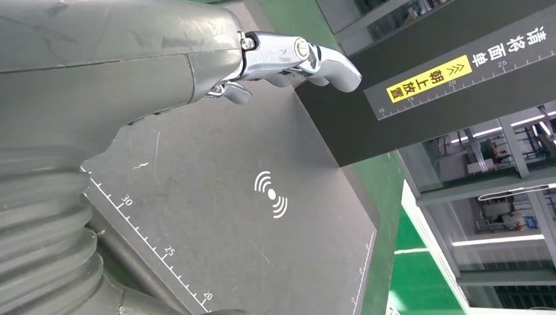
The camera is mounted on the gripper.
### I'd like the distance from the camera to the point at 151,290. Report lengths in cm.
about 18.9 cm

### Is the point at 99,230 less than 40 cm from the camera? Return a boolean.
true

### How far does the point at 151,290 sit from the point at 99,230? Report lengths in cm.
about 5.3 cm

